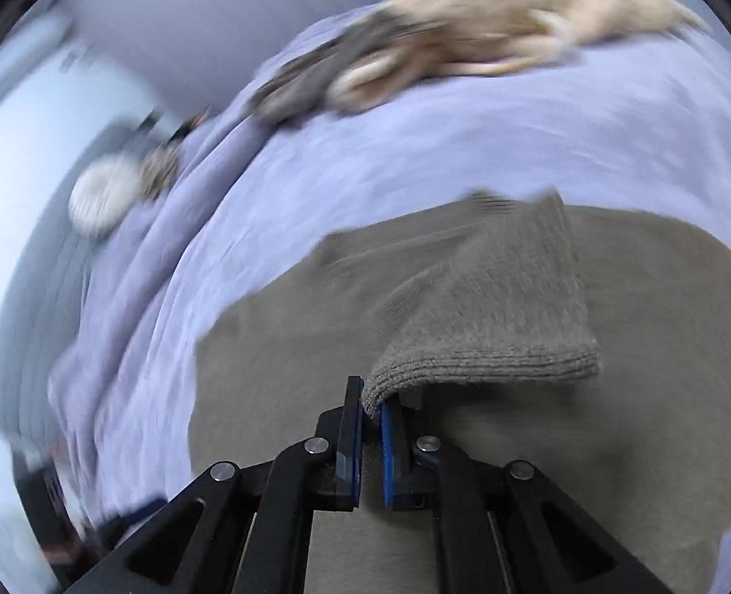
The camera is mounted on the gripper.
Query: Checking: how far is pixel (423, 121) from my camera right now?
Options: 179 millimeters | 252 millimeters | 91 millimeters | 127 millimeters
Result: 252 millimeters
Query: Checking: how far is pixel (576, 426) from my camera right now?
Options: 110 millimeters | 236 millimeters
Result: 110 millimeters
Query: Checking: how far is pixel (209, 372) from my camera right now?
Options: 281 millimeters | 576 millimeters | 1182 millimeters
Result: 281 millimeters
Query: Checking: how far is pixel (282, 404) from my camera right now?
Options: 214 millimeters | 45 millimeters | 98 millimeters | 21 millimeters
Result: 214 millimeters
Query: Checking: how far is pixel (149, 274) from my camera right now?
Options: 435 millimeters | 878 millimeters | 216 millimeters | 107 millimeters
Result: 435 millimeters
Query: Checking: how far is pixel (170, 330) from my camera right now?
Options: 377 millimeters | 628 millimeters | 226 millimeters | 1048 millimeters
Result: 377 millimeters
